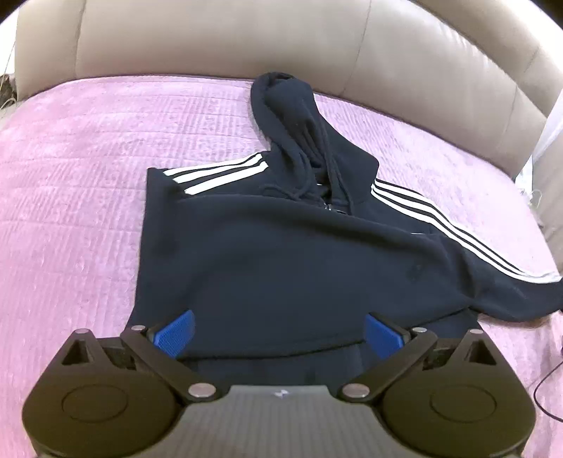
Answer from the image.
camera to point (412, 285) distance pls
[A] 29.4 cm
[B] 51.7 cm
A
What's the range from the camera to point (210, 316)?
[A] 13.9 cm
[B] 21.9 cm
B
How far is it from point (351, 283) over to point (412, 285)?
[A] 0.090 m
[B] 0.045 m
A
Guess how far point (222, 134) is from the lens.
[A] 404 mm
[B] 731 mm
A
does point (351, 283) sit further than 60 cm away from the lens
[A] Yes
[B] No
B
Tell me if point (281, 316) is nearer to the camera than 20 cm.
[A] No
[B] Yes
A
